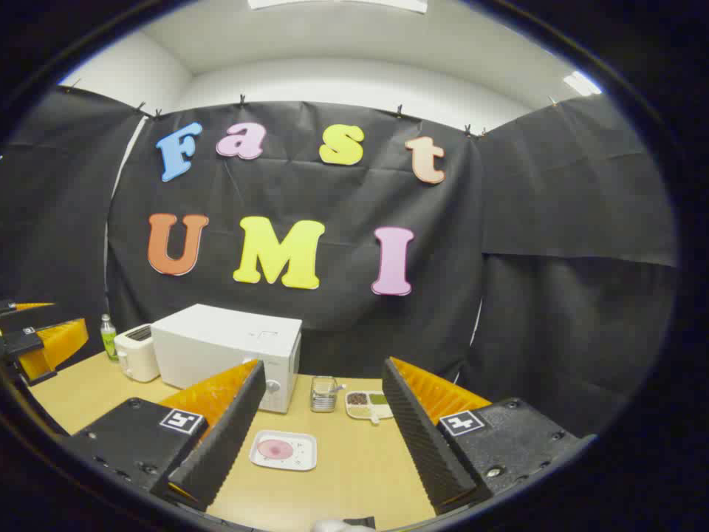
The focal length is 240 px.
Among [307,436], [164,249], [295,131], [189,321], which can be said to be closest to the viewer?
[307,436]

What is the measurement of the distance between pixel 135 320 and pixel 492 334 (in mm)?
1617

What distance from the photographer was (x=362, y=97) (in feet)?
3.378

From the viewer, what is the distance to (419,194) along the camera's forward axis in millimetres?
1025

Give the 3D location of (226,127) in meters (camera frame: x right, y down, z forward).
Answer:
(-0.619, -0.825, 0.881)

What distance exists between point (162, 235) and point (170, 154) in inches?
18.07

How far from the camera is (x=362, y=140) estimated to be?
1.002 meters

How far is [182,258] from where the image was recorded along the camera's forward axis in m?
0.792

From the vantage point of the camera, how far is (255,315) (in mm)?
766

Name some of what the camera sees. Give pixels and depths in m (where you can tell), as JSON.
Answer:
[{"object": "small glass cup holder", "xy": [323, 393]}, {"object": "white toaster", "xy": [137, 352], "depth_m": 0.432}, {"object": "green bottle", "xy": [108, 336]}, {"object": "small white square plate", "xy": [283, 450], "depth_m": 0.382}]

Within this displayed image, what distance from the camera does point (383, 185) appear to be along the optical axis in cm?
99.9

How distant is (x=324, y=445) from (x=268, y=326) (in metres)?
0.448

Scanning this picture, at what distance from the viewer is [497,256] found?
3.136ft

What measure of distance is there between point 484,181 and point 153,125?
1.735 metres

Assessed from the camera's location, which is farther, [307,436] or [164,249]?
[164,249]

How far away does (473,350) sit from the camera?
39.62 inches

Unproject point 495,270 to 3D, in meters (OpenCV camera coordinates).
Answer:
(0.662, 0.016, 0.957)

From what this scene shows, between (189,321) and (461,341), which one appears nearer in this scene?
(189,321)
